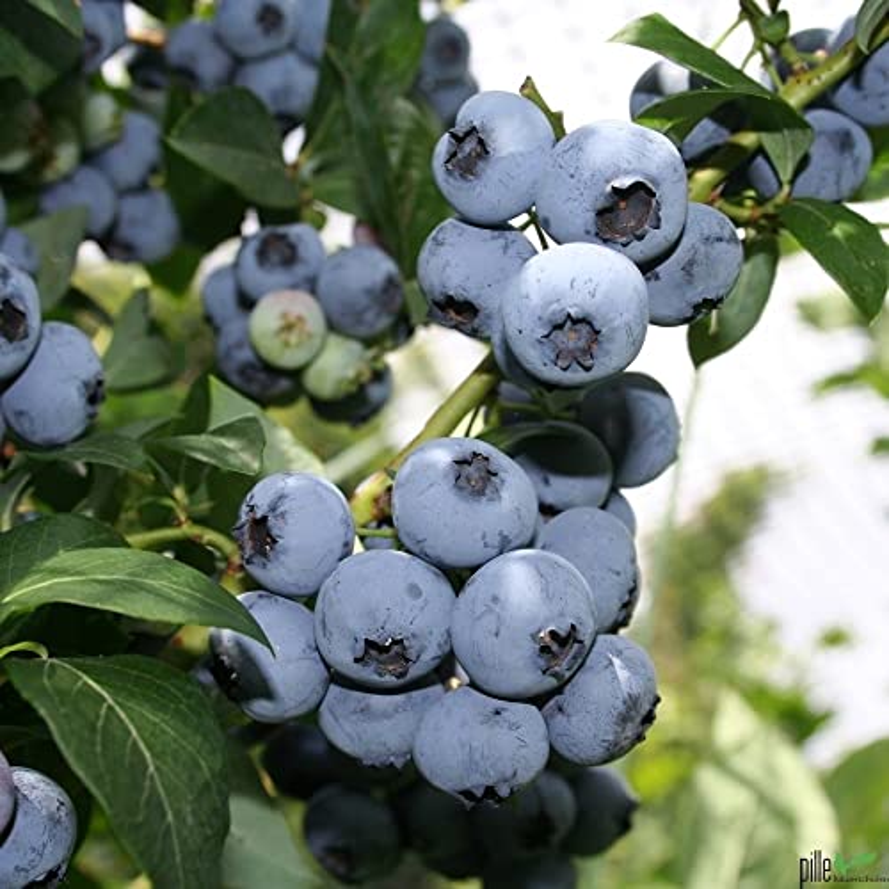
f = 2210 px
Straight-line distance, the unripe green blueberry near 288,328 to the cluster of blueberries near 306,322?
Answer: 0.3 cm.
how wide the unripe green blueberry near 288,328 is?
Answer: 1.1 cm.
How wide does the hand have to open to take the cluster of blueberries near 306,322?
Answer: 3.1 cm.
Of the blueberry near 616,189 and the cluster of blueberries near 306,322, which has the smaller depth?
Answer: The blueberry.
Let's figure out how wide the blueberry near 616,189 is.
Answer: 1.6 cm.
